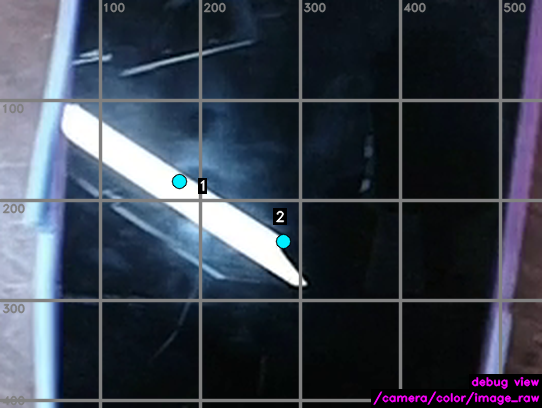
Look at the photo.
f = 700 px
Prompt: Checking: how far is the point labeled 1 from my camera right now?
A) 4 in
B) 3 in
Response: A) 4 in

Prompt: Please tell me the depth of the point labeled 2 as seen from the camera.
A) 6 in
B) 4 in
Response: B) 4 in

